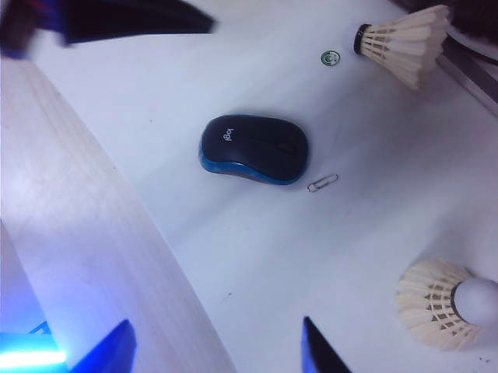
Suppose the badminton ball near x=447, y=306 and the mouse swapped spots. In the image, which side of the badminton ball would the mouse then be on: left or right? right
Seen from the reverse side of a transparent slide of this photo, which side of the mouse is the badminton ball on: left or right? left
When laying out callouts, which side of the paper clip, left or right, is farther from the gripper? right
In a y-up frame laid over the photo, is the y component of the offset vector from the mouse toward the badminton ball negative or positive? negative
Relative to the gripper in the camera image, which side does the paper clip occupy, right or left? right
